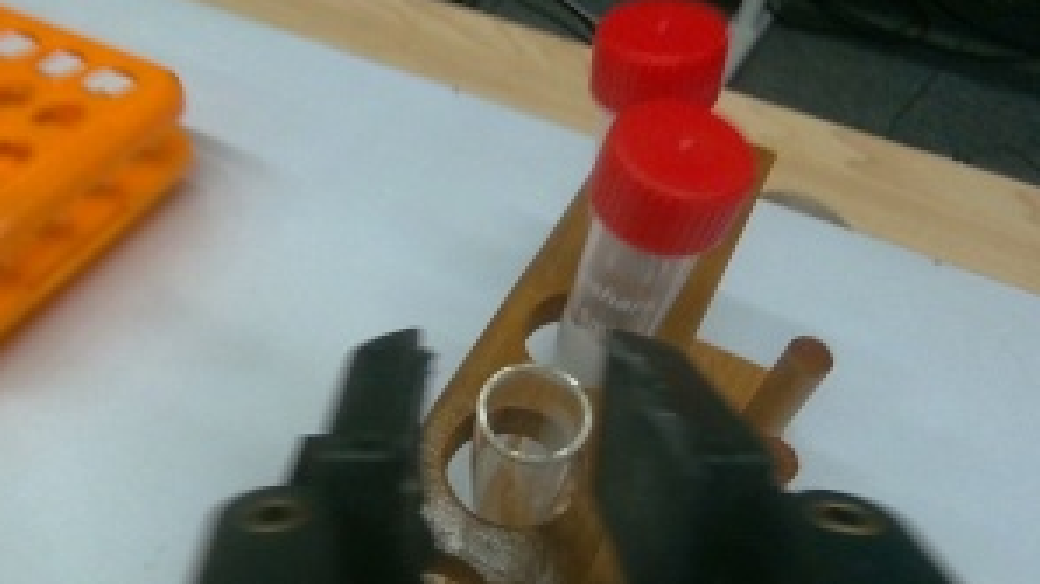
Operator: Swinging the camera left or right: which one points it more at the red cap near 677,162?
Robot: Right.
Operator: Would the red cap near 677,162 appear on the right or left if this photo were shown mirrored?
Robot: Left.
